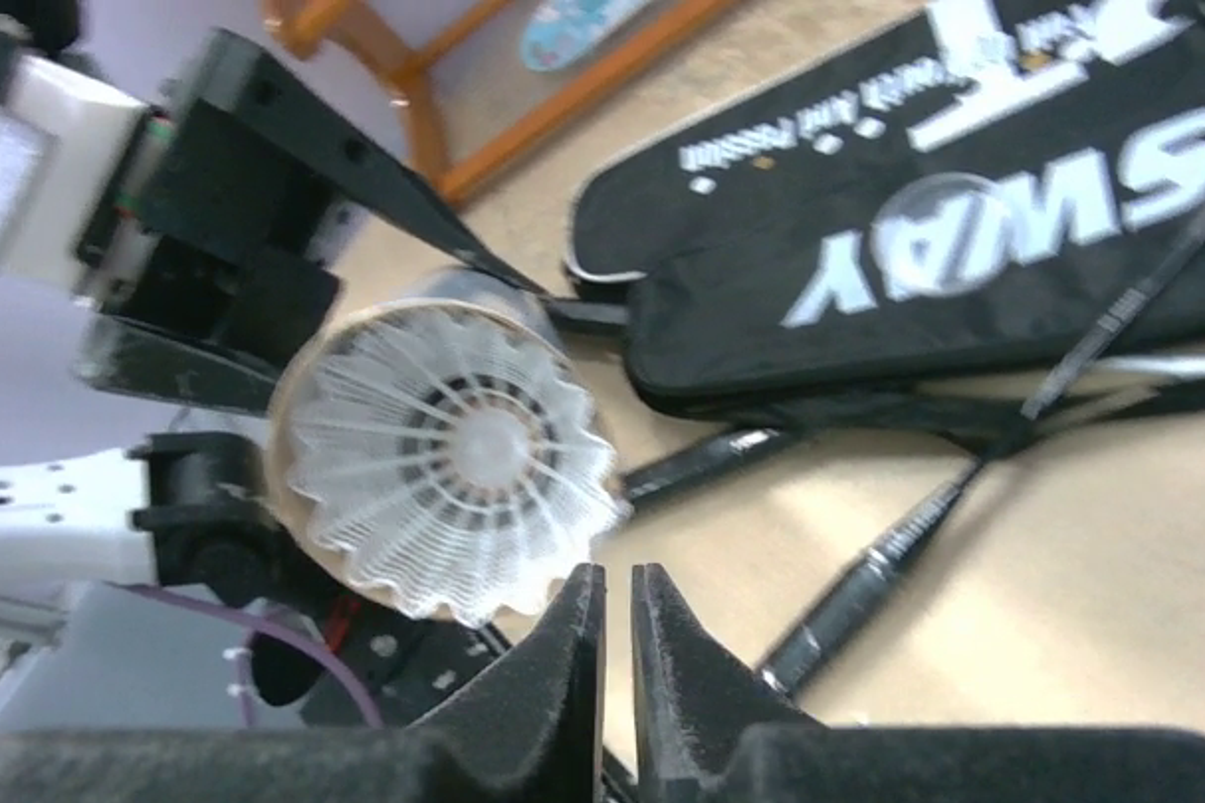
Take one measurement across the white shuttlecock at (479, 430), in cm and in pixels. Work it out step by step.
Actual size ≈ 6.1 cm
Edges: (342, 574), (555, 351)
Size in the image = √((555 − 342)² + (574 − 351)²) = 308 px
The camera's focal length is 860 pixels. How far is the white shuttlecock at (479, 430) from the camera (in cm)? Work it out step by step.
Depth = focal length × actual size ÷ size in the image = 860 × 6.1 ÷ 308 = 17.0 cm
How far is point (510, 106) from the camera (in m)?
0.66
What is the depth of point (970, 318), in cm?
39.9
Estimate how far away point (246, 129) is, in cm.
26.0
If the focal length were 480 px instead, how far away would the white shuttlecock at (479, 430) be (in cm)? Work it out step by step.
Depth = focal length × actual size ÷ size in the image = 480 × 6.1 ÷ 308 = 9.5 cm
